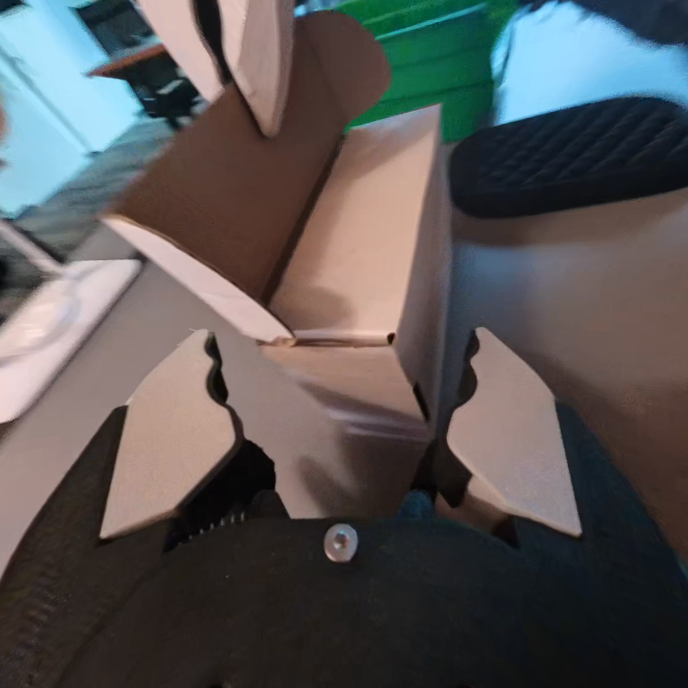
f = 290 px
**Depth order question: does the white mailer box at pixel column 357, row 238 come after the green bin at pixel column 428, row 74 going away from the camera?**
No.

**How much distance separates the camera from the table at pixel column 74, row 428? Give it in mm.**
255 mm.

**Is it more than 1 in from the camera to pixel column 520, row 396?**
Yes.

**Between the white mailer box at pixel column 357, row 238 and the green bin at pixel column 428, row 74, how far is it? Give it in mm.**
284 mm.

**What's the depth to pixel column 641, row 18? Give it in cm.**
18.7 cm.

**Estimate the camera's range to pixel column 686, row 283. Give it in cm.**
17.2 cm.

